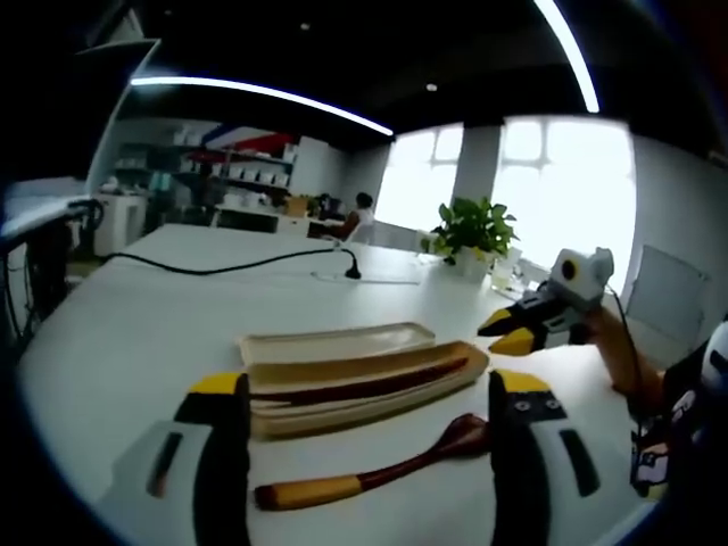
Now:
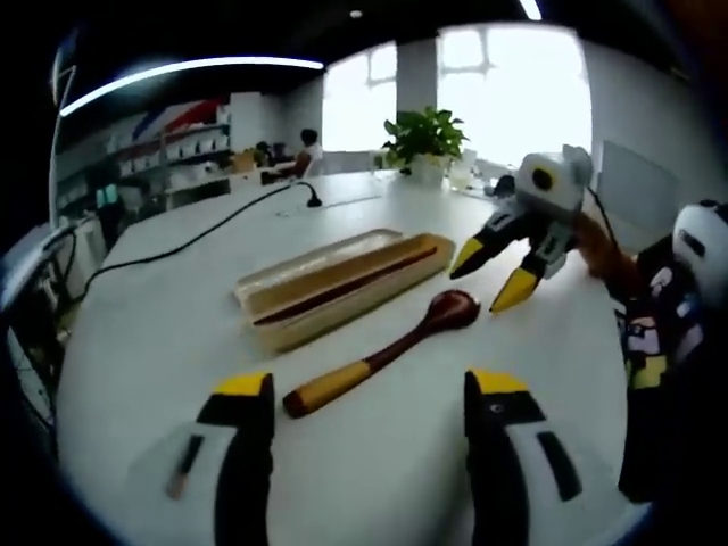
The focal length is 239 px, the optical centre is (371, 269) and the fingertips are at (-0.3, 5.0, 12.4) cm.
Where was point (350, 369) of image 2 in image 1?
[340, 481]
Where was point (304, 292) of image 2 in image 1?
[314, 379]
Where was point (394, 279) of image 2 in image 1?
[414, 391]
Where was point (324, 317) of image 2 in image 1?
[328, 417]
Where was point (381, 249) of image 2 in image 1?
[409, 351]
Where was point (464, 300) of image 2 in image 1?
[482, 429]
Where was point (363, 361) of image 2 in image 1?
[356, 477]
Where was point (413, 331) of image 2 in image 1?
[421, 455]
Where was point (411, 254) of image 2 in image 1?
[439, 362]
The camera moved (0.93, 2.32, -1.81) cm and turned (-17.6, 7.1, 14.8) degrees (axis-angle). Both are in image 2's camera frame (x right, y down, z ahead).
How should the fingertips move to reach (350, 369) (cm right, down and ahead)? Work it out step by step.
In image 1: (340, 481)
Lens distortion: too large to triangulate
Depth by eye ≈ 13.5 cm
Right of the camera ≈ -1.3 cm
Down from the camera ≈ 6.0 cm
From the fingertips = (right, down, depth) − fingertips = (-1.3, 6.0, 13.5) − (-0.3, 5.0, 12.4) = (-1.0, 1.0, 1.1) cm
Between the fingers? maybe
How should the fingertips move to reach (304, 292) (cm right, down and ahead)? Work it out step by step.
In image 1: (314, 379)
Lens distortion: too large to triangulate
Depth by eye ≈ 20.4 cm
Right of the camera ≈ -5.9 cm
Down from the camera ≈ 2.1 cm
From the fingertips = (right, down, depth) − fingertips = (-5.9, 2.1, 20.4) − (-0.3, 5.0, 12.4) = (-5.6, -2.9, 8.0) cm
Between the fingers? no
